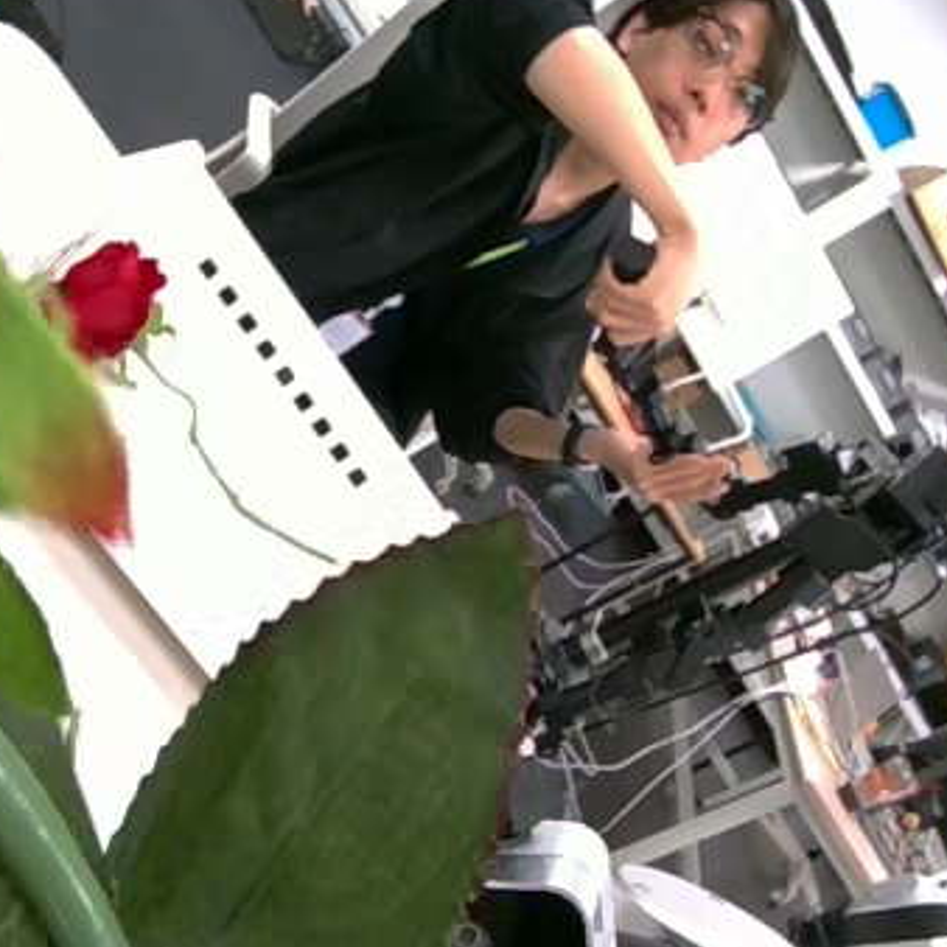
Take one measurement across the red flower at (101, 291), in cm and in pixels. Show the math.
Actual size ≈ 6.0 cm
Edges: (74, 264), (141, 332)
Size in pixels = √((141 - 74)² + (332 - 264)²) = 95 px
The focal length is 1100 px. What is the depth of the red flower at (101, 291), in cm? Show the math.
Distance = focal length · actual size / size in pixels = 1100 · 6.0 / 95 = 69.5 cm
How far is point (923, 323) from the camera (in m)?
4.560
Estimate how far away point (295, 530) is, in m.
0.886
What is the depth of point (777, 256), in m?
3.222
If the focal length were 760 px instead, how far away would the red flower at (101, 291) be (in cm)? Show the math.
Distance = focal length · actual size / size in pixels = 760 · 6.0 / 95 = 48.0 cm
